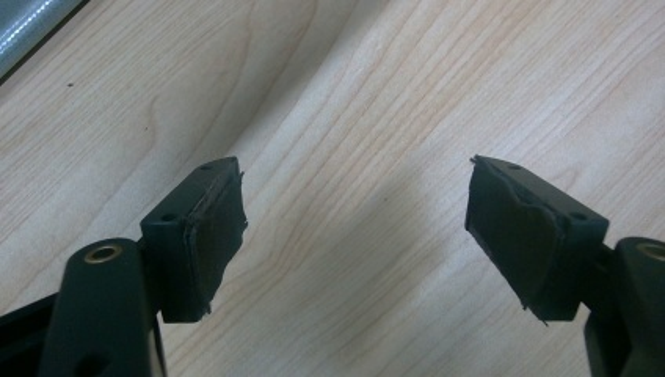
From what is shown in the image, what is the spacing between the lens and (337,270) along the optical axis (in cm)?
12.7

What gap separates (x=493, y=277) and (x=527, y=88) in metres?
0.073

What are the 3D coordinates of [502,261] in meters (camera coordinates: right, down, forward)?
(0.044, 0.019, 0.087)

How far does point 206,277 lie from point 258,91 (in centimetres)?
7.9

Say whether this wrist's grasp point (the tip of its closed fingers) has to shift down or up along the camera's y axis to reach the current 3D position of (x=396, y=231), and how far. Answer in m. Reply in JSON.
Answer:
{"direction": "down", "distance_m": 0.021}

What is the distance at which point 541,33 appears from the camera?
131 millimetres

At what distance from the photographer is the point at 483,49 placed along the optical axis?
13.1cm

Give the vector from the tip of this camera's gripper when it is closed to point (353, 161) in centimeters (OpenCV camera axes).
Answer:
(0.3, -0.6, 2.1)

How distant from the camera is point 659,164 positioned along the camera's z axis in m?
0.128

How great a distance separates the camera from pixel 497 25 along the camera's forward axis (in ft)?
0.432

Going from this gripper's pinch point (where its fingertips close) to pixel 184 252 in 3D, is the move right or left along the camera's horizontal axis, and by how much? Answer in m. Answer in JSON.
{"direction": "left", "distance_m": 0.035}

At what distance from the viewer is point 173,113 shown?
131mm

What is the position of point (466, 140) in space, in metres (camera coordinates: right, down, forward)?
(0.051, -0.018, 0.129)

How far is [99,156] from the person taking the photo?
130mm

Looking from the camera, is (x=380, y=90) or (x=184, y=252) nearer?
(x=184, y=252)

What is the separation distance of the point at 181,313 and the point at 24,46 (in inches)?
5.05

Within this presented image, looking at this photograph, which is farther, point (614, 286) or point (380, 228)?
point (380, 228)

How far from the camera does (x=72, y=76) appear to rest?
132 mm

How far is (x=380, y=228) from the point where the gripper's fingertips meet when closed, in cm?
3.1

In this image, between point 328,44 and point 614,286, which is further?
point 328,44

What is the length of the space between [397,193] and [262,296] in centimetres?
6.3

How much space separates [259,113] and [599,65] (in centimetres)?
13.3

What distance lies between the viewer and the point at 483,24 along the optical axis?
0.132m

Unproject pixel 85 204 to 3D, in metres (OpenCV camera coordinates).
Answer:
(-0.094, 0.006, 0.129)

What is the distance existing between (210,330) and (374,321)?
0.061 m
